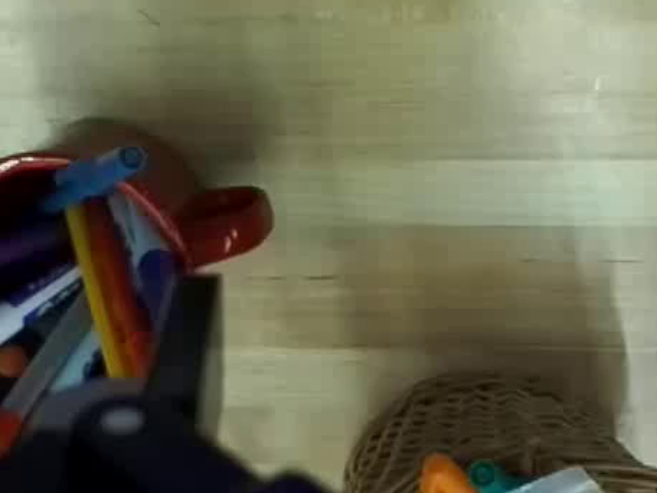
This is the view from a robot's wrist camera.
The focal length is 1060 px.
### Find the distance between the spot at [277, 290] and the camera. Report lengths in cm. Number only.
43.0

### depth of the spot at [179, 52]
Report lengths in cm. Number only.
40.0

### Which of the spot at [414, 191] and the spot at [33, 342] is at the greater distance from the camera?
spot at [414, 191]

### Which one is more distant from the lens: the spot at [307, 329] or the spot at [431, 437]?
spot at [307, 329]

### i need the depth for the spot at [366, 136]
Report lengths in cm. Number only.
40.9

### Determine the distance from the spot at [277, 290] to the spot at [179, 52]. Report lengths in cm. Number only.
10.3

